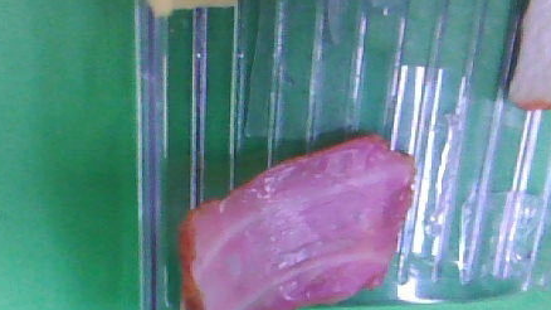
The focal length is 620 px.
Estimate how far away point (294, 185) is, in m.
0.173
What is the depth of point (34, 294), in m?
0.184
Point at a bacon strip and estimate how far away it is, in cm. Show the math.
Pixel: (310, 247)
Edge pixels: (263, 172), (323, 303)
Size in the image = √((323 - 263)² + (303 - 172)²) = 144 px
True size ≈ 4.2 cm
Distance = focal length · true size / size in the image = 620 · 4.2 / 144 = 18.1 cm
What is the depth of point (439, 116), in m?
0.180
